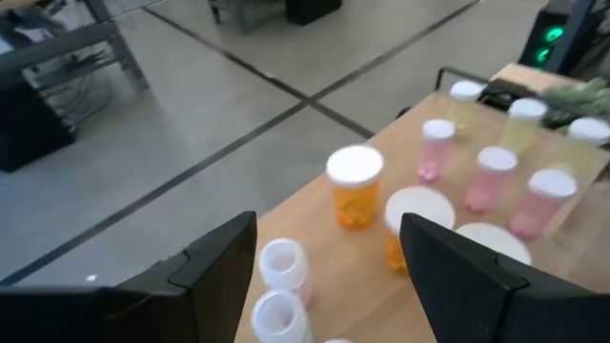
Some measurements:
If the image were flipped top-to-bottom, would the pink bottle at pixel x=497, y=160 lie to the left or right of the white cap at pixel x=355, y=165?
1: left 2: right
2
Counting objects from the left edge of the photo, would the white cap at pixel x=355, y=165 be counted before the pink bottle at pixel x=497, y=160?
1: yes 2: no
1
